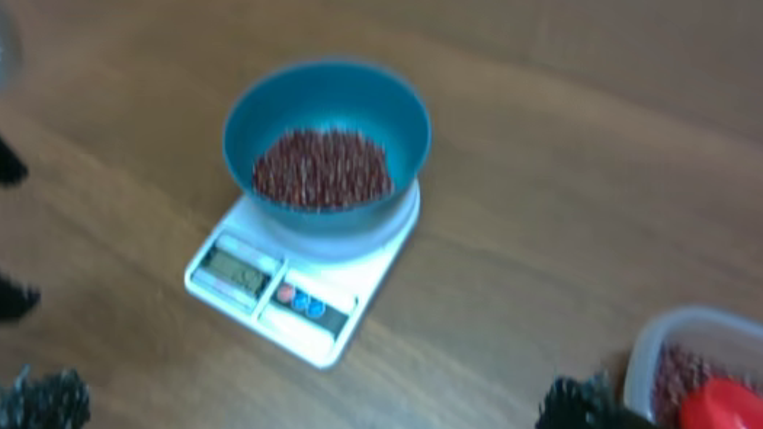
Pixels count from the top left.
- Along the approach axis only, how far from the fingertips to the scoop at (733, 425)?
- 147 mm
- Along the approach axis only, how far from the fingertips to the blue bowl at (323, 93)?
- 383 mm
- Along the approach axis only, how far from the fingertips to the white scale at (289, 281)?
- 276 mm
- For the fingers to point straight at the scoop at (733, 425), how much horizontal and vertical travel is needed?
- Right 261 mm, down 165 mm
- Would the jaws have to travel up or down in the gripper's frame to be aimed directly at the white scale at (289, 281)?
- Down
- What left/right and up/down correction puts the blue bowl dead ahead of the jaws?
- Right 3 mm, up 2 mm
